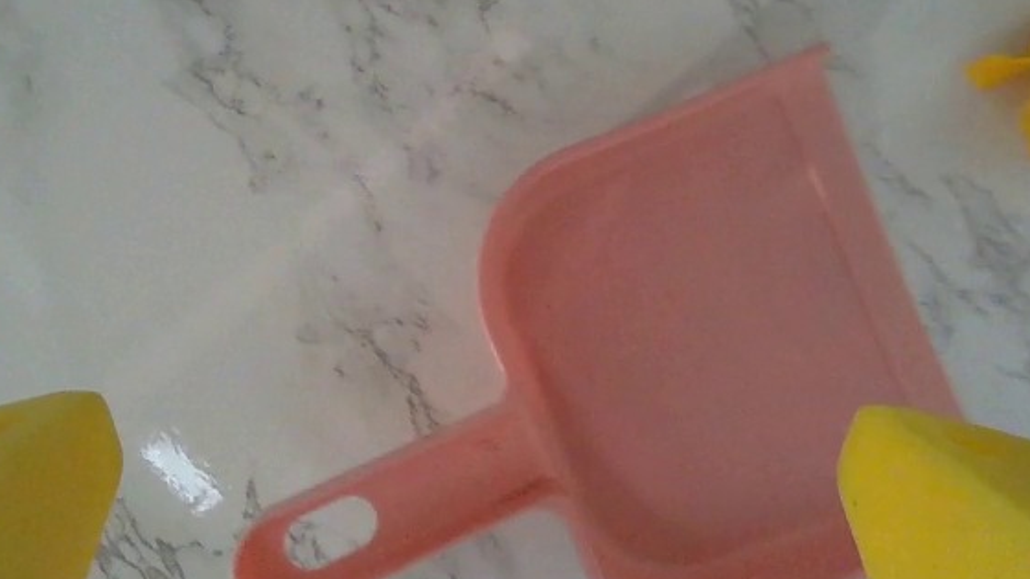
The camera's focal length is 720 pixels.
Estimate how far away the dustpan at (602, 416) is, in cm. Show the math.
Physical size ≈ 20.5 cm
Edges: (235, 566), (907, 292)
Size in pixels = √((907 - 235)² + (566 - 292)²) = 726 px
Depth = focal length · physical size / size in pixels = 720 · 20.5 / 726 = 20.3 cm
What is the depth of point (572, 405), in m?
0.217
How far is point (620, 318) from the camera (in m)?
0.218
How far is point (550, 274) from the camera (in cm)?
21.9
